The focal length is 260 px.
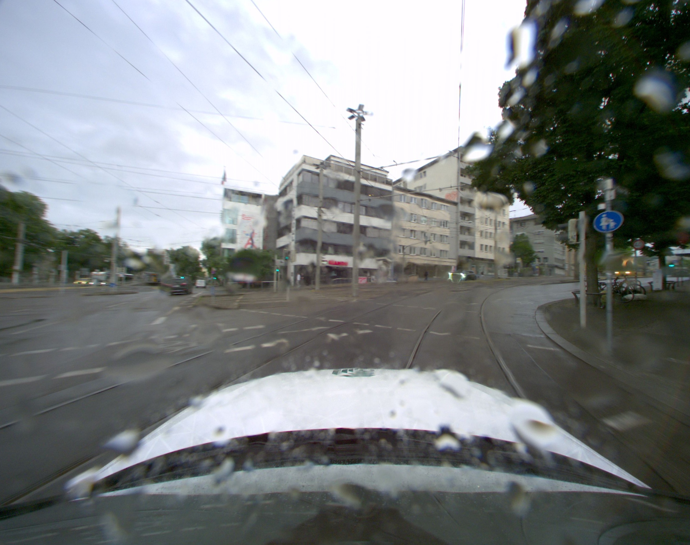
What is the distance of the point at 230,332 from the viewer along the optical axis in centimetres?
676

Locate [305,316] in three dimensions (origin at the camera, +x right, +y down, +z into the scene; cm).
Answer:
(-156, 157, 905)

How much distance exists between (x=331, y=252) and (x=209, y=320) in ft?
91.1

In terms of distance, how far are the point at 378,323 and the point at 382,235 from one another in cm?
3353

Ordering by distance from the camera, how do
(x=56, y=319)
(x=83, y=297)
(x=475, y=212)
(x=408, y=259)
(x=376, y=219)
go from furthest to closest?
(x=475, y=212) → (x=408, y=259) → (x=376, y=219) → (x=83, y=297) → (x=56, y=319)

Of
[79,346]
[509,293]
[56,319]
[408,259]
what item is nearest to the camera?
[79,346]

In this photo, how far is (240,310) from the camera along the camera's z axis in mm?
10763

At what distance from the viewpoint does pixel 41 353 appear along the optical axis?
16.9 feet

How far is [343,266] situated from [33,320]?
95.8 feet

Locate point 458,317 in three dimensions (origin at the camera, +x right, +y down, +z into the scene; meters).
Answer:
(3.62, 1.52, 8.64)

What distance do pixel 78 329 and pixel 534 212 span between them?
16.9 metres

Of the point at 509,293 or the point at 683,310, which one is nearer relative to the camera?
the point at 683,310

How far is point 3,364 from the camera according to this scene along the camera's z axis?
14.9 ft

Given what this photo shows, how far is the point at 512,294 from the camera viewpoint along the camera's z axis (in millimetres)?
15783

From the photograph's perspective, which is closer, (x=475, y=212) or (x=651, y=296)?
(x=651, y=296)

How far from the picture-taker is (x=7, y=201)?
48.2 meters

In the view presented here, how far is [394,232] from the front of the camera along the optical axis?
135ft

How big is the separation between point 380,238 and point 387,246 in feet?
5.68

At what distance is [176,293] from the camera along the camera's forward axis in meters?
21.9

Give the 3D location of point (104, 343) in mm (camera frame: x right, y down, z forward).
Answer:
(-5664, 1648, 5962)

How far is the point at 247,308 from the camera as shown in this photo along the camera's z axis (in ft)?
36.6

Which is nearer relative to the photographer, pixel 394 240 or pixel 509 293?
pixel 509 293

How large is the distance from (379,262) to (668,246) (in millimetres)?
28263
